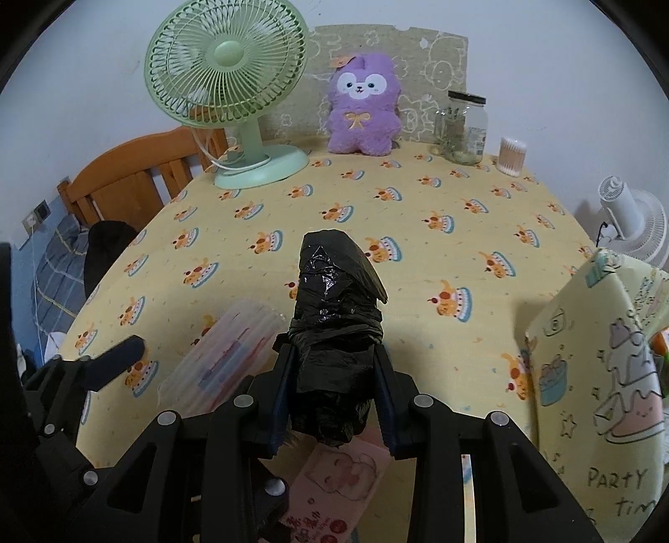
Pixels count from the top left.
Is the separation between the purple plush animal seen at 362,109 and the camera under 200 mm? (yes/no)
No
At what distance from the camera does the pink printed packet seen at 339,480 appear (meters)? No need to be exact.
Somewhere near 0.10 m.
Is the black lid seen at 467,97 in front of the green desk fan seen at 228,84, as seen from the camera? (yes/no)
No
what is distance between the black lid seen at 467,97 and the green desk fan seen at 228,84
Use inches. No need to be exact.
Straight line: 15 in.
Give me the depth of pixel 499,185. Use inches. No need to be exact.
About 13 in from the camera.
